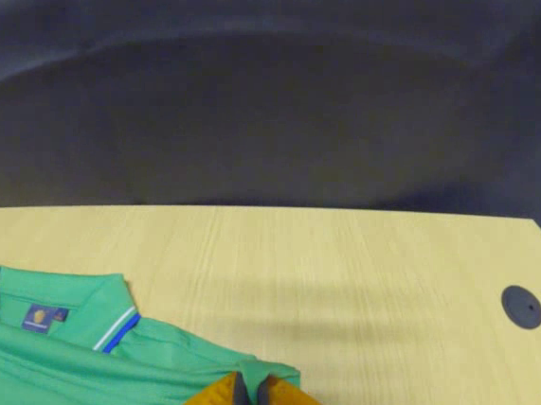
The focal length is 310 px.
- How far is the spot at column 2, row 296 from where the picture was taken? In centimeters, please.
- 17.5 centimeters
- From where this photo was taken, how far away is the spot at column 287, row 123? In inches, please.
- 9.9 inches
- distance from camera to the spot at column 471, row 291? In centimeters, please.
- 21.5 centimeters
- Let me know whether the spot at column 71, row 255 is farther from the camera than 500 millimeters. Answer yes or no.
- no
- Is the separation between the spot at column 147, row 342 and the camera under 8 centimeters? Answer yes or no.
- no
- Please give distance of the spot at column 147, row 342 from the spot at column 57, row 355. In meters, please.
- 0.063 meters
